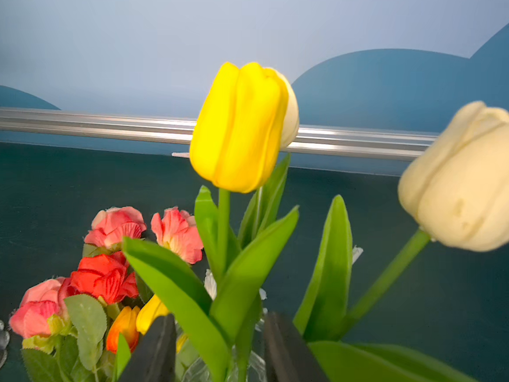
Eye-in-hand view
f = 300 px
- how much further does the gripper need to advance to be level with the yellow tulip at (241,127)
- 4.9 cm.
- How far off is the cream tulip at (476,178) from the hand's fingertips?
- 9.4 cm.
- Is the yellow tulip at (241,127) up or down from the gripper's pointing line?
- Up.
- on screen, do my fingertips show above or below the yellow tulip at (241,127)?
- Below.
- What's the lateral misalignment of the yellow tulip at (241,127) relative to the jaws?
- Right: 1.0 cm.
